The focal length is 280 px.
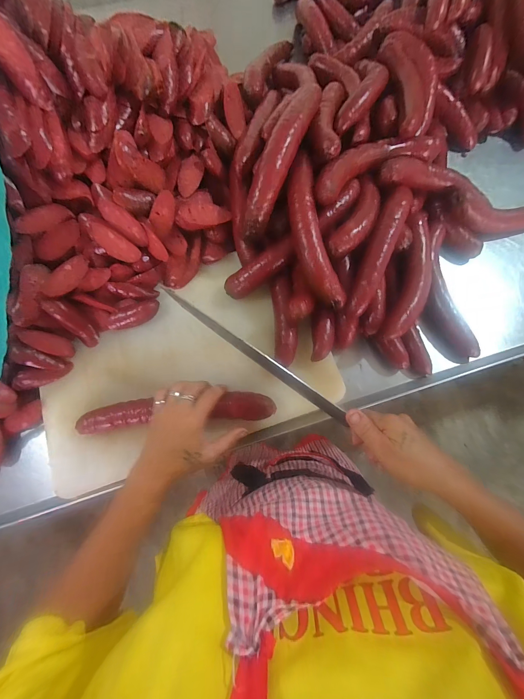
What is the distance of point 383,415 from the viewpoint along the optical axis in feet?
1.067

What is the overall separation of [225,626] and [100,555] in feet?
0.630

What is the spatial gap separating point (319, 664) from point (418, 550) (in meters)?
0.109

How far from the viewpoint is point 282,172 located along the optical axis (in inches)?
15.06

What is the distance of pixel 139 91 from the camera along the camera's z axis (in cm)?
38.9

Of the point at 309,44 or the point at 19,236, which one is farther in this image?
the point at 309,44

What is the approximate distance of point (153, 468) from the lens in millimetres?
325

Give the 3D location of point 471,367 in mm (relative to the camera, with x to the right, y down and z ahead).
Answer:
(335, 29, 453)

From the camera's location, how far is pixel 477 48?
1.715ft

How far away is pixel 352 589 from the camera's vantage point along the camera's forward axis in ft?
0.657

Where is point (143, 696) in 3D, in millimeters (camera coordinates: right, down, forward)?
(-67, 197, 161)

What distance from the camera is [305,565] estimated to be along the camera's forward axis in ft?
0.704

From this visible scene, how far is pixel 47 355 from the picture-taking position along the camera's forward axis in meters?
0.420

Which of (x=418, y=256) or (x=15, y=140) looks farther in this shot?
(x=418, y=256)

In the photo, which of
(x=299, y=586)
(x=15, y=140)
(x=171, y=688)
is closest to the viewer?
(x=171, y=688)

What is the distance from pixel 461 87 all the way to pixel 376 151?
0.314m

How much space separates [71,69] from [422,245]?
553 mm

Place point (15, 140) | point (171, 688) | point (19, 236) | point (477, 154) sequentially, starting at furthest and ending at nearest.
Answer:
point (477, 154), point (19, 236), point (15, 140), point (171, 688)

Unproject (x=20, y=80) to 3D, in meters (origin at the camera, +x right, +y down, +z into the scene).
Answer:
(-0.291, -0.325, 0.341)

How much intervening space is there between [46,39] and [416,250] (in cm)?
57.5

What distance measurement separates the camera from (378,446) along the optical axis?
0.306 meters

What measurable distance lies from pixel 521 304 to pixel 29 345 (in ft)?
2.671

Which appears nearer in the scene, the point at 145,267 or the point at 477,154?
the point at 145,267
